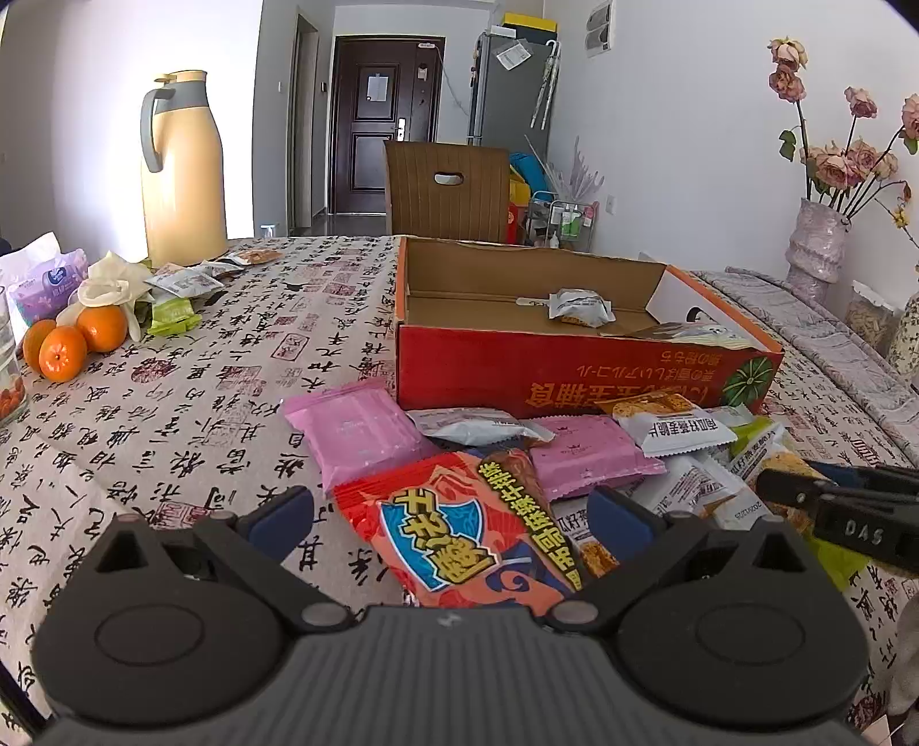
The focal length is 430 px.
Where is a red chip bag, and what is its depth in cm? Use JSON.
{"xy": [464, 529], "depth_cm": 18.4}
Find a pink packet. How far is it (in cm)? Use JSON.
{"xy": [359, 434], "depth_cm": 24.2}
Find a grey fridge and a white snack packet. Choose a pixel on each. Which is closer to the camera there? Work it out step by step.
Grey fridge: at (505, 97), depth ≈ 254.4 cm
White snack packet: at (467, 426), depth ≈ 23.3 cm
Comparison: 23.3 < 254.4
Answer: white snack packet
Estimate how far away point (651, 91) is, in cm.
135.2
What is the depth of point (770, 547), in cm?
7.1
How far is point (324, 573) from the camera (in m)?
0.18
